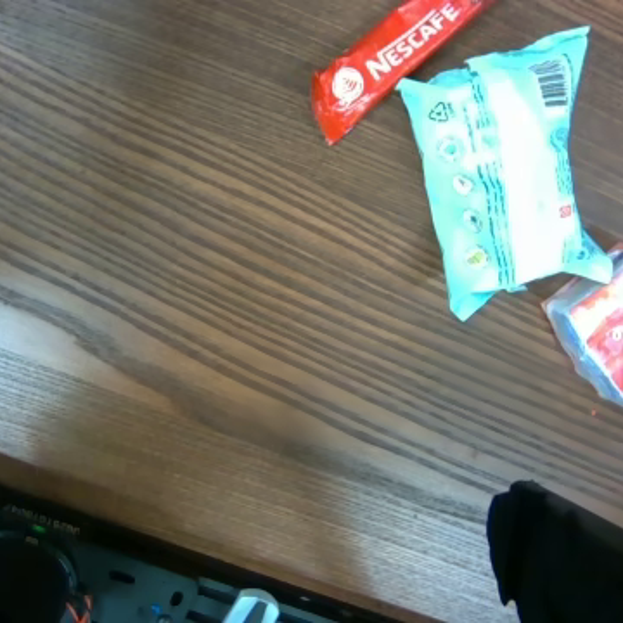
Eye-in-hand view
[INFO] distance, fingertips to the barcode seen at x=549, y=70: 9.8 in.
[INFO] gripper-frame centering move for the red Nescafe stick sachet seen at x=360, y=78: 2.4 in right, 2.1 in up.
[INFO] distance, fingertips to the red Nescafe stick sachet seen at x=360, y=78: 9.2 in.
